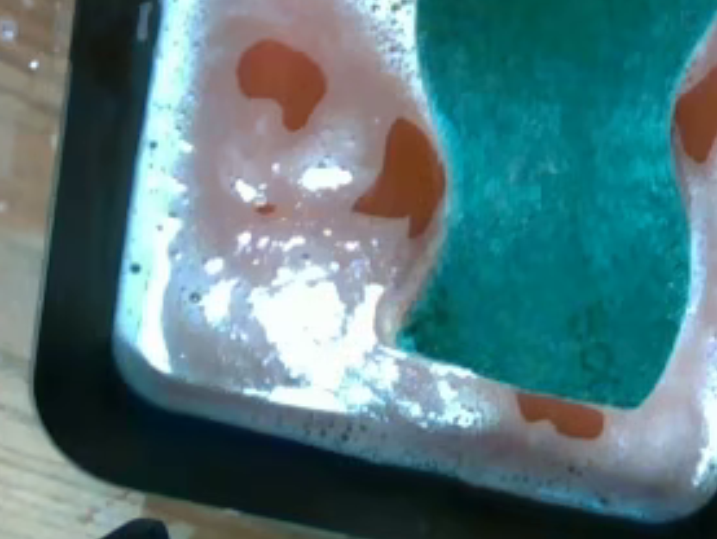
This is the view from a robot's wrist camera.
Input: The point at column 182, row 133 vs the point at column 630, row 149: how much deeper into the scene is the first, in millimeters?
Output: 46 mm
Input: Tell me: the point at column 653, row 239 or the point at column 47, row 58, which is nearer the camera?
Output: The point at column 653, row 239
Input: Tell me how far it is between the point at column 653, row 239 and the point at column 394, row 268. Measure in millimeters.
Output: 73 mm
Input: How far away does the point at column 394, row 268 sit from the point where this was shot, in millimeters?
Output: 228 mm
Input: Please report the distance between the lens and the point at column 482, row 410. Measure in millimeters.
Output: 237 mm
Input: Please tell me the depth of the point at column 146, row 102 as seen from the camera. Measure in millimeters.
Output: 222 mm
